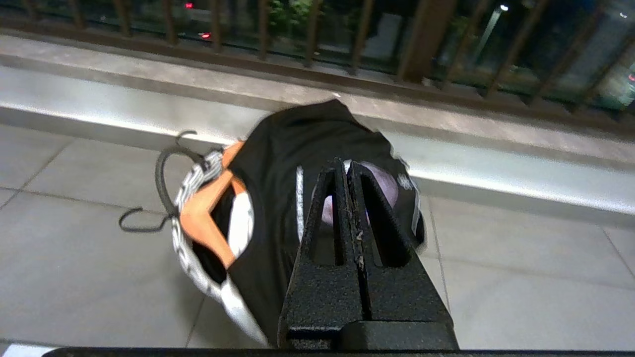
How far away does the white cloth near (241, 220) sit from the point where this was shot in millimeters?
=> 508
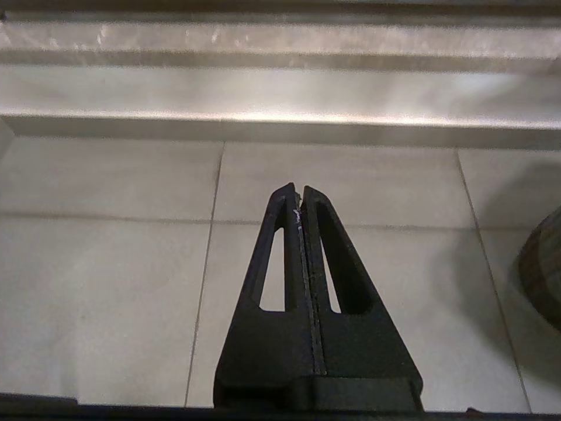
How far away does the spot at pixel (466, 392) sit from the point where this was shot in millimeters?
=> 680
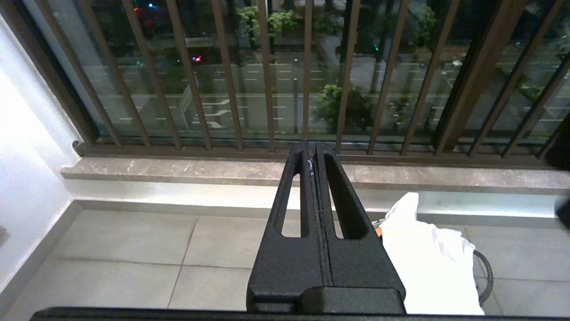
How far away does the white garment near (427, 263) sit from the point where this was shot in millimeters?
=> 763
